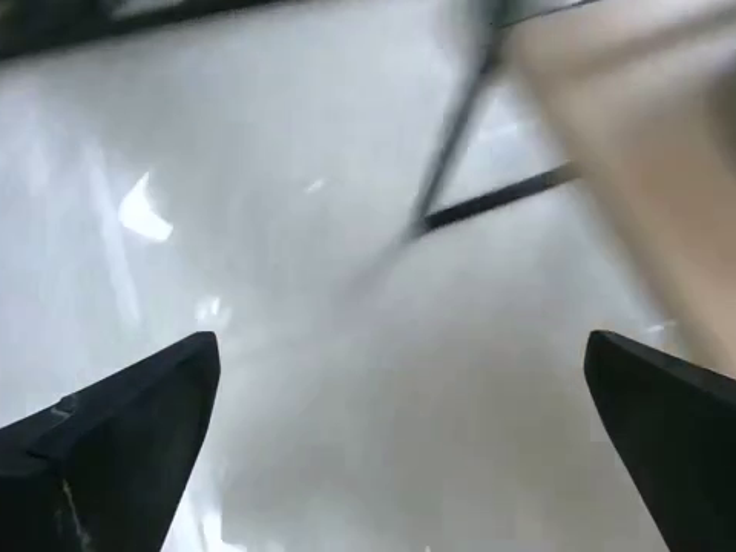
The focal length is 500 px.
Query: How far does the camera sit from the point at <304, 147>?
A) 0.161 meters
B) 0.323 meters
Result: B
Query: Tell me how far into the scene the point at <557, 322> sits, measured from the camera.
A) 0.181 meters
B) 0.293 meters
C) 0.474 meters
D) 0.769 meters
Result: B
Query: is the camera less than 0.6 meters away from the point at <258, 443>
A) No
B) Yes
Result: B
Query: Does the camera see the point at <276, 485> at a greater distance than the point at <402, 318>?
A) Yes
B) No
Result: B
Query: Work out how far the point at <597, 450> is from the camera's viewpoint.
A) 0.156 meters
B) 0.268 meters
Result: B
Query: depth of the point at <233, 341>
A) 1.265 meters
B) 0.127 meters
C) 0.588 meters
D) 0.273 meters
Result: D
